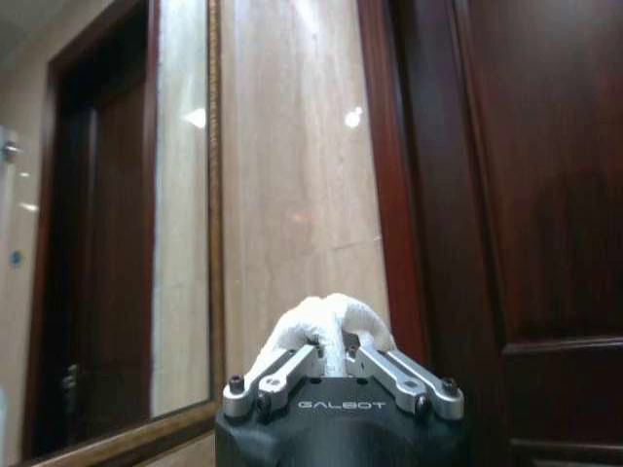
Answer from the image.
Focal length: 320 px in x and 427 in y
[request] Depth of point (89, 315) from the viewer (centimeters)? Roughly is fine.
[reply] 129 cm
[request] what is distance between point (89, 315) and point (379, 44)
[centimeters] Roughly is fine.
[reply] 134 cm
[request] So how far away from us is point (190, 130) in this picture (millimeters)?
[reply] 992 mm
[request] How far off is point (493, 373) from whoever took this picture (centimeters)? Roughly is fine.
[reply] 61 cm
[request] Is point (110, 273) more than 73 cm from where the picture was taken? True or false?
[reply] True
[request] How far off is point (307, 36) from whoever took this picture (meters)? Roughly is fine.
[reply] 0.81 m
